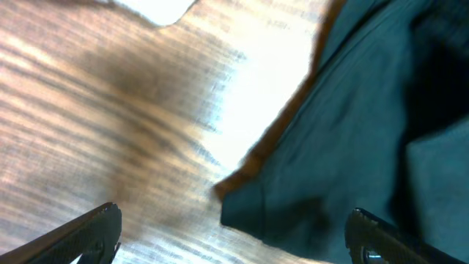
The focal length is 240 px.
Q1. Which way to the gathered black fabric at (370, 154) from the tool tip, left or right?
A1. That's right.

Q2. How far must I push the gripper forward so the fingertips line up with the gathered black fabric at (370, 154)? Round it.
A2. Close to 4 cm.

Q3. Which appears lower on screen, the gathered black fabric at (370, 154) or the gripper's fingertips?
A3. The gripper's fingertips are lower in the 2D image.

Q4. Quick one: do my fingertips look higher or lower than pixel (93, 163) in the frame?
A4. The fingertips are lower in the frame.

